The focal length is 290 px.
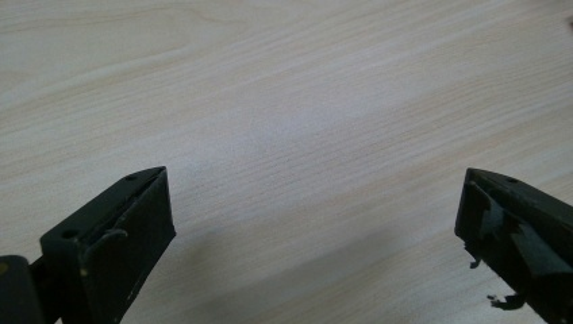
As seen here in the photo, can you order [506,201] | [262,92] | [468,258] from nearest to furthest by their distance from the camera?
[506,201] → [468,258] → [262,92]

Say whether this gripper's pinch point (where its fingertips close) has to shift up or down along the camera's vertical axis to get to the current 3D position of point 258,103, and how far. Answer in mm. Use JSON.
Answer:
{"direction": "up", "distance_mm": 34}

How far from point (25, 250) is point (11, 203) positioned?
0.020 meters

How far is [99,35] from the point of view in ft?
0.468

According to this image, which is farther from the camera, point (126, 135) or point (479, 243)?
point (126, 135)

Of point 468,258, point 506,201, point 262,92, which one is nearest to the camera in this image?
point 506,201

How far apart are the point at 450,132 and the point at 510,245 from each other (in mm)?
75

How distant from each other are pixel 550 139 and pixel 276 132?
0.128 metres

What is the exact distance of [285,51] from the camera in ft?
0.476

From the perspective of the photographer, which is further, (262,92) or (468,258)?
(262,92)

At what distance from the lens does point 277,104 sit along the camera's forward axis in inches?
5.29

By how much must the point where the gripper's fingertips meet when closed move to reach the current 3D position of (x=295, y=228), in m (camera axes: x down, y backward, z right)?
(0.019, -0.001, -0.006)

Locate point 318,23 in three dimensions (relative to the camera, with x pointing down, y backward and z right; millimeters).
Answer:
(-73, -153, 17)

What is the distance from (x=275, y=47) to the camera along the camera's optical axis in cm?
14.6

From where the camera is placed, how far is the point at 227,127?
0.129m

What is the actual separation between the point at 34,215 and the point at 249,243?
0.083 metres

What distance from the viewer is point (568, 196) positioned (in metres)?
0.126

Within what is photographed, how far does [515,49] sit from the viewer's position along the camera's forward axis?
15.5cm

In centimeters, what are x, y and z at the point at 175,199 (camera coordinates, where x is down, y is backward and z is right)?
(1.5, -11.7, -4.4)

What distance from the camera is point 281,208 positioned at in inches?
4.62

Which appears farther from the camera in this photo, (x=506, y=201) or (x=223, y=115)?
(x=223, y=115)

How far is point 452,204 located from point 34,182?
17.0 centimetres

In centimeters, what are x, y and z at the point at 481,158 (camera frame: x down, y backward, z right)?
(-0.2, -13.0, 8.7)

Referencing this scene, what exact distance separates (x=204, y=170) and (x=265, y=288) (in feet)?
0.170

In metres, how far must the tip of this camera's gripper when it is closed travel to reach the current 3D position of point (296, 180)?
0.010

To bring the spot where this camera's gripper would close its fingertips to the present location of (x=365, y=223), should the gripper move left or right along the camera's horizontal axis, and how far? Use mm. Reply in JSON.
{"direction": "right", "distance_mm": 22}

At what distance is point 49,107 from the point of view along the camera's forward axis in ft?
0.419
